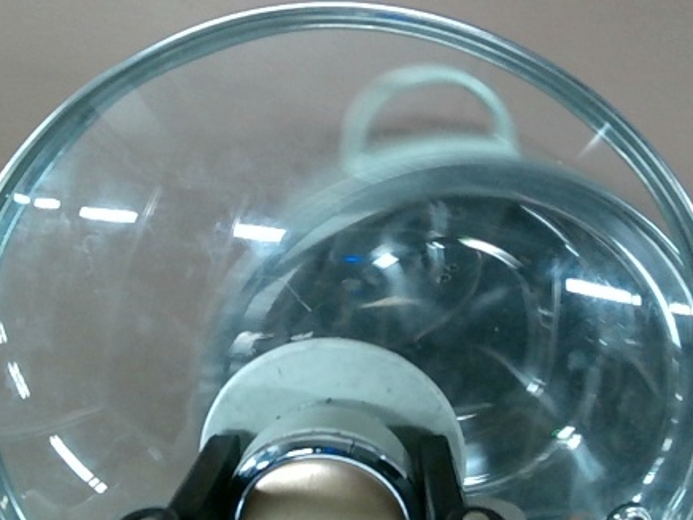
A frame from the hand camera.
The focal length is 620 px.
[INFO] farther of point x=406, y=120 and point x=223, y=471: Point x=406, y=120.
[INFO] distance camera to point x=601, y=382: 20.1 cm.
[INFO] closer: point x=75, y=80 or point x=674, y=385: Point x=674, y=385.
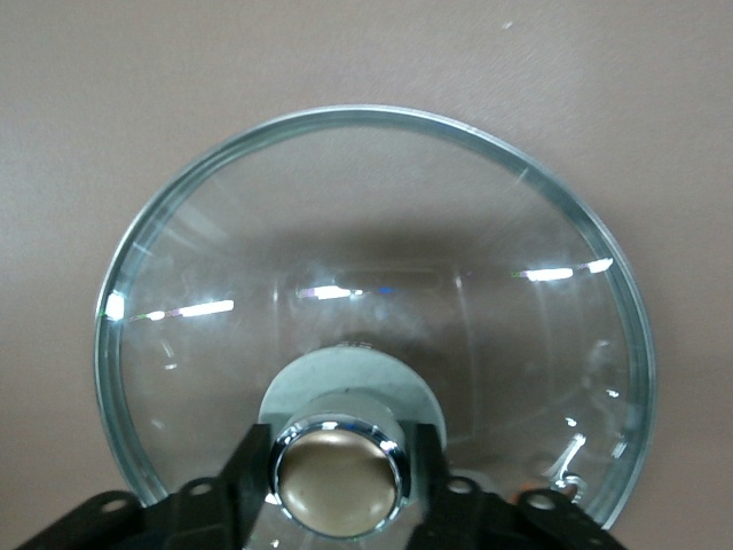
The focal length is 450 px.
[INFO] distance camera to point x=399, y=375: 15.1 cm.
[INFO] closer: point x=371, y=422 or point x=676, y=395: Point x=371, y=422.
